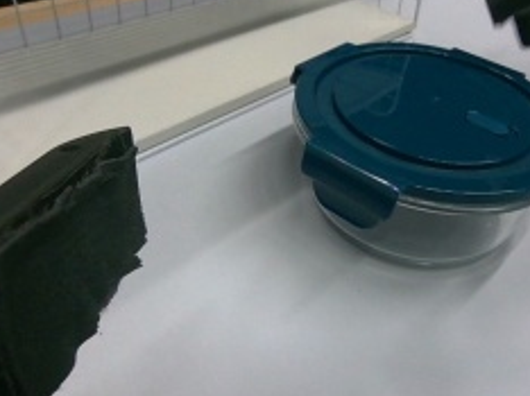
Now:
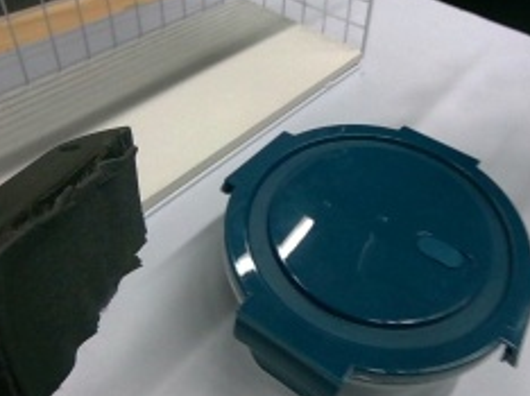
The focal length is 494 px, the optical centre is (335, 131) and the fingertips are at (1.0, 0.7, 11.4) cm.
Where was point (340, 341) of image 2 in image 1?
[396, 167]
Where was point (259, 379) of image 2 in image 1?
[321, 233]
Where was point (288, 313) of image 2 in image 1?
[351, 147]
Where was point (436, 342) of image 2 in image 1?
[484, 178]
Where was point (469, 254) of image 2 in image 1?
[515, 128]
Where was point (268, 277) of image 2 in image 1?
[333, 125]
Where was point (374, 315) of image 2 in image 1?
[428, 156]
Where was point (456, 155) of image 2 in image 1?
[503, 68]
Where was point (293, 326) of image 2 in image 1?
[355, 155]
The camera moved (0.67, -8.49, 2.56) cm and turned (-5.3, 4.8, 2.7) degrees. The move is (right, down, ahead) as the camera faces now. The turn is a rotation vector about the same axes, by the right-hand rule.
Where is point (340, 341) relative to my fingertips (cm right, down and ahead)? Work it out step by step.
In image 1: (396, 167)
Lens distortion: small
With the camera's turn undone = (396, 167) rotated by (5.3, -4.8, -2.7) degrees = (355, 119)
Shift in y = 119 - 341 = -222 px
Pixels from centre = 119 - 131 = -12 px
Depth = (focal length × move down - pixels from centre × move ahead) / shift = (494 × (-8.49) - (-12) × 2.56) / (-222) = (-4194.06 - (-30.72)) / (-222) = -4163.34 / (-222) = 18.8 cm
Right of the camera = (x - centre x) × depth / focal length = (340 - 335) × 18.8 / 494 = 0.2 cm
Down from the camera = (y - centre y) × depth / focal length = (341 - 131) × 18.8 / 494 = 8.0 cm
From the fingertips = (right, down, depth) - fingertips = (0.2, 8.0, 18.8) - (1.0, 0.7, 11.4) = (-0.8, 7.3, 7.4) cm
Would the fingertips close on that exact spot? no
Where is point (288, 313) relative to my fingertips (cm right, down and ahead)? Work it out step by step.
In image 1: (351, 147)
Lens distortion: small
With the camera's turn undone = (351, 147) rotated by (5.3, -4.8, -2.7) degrees = (309, 101)
Shift in y = 101 - 313 = -212 px
Pixels from centre = 101 - 131 = -30 px
Depth = (focal length × move down - pixels from centre × move ahead) / shift = (494 × (-8.49) - (-30) × 2.56) / (-212) = (-4194.06 - (-76.8)) / (-212) = -4117.26 / (-212) = 19.4 cm
Right of the camera = (x - centre x) × depth / focal length = (288 - 335) × 19.4 / 494 = -1.8 cm
Down from the camera = (y - centre y) × depth / focal length = (313 - 131) × 19.4 / 494 = 7.1 cm
From the fingertips = (right, down, depth) - fingertips = (-1.8, 7.1, 19.4) - (1.0, 0.7, 11.4) = (-2.8, 6.4, 8.0) cm
Would the fingertips close on that exact spot? no
